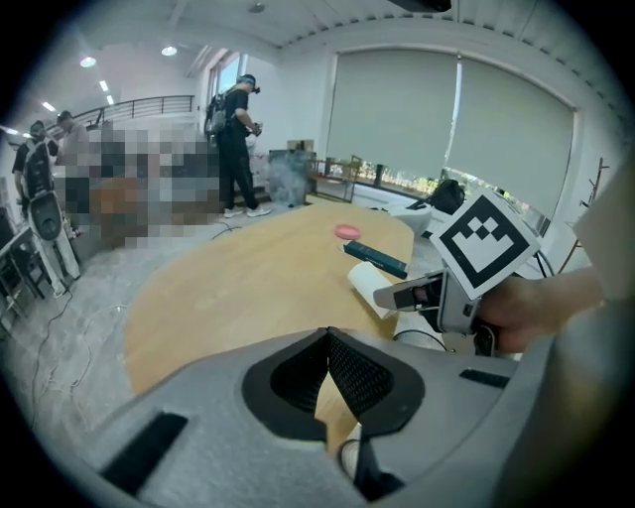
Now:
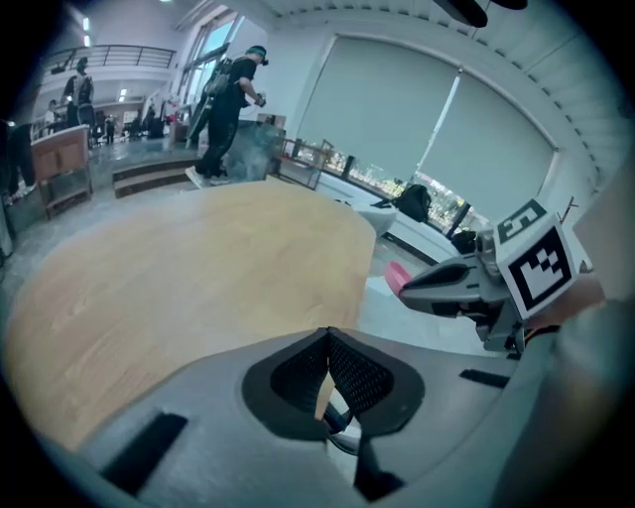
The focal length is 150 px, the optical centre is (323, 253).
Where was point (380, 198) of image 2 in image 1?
[415, 200]
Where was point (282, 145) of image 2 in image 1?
[315, 166]
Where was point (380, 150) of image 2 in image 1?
[405, 153]
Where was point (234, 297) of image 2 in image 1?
[333, 275]
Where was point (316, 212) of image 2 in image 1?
[363, 223]
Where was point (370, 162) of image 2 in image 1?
[397, 166]
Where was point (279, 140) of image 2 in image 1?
[311, 162]
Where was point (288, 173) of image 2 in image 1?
[324, 190]
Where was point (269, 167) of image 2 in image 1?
[307, 187]
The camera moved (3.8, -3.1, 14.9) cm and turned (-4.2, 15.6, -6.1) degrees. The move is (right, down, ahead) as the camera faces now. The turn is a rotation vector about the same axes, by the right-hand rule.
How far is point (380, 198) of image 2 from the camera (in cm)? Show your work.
In image 1: (415, 200)
Lens distortion: too large to triangulate
Depth ≈ 190.3 cm
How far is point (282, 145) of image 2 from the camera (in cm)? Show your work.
In image 1: (315, 166)
Lens distortion: too large to triangulate
Depth ≈ 175.1 cm
